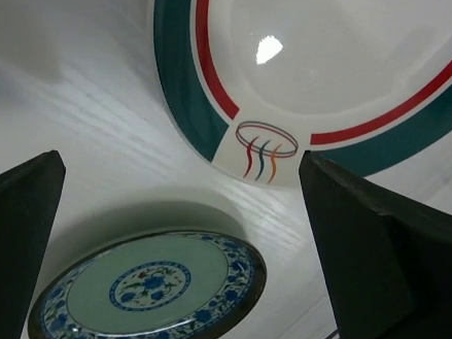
Question: Measure the sideways offset of the small patterned plate at pixel (163, 294) from the jaws.
Answer: Left by 1.7 cm.

Question: What's the camera's distance to the small patterned plate at pixel (163, 294)?
Answer: 27.3 cm.

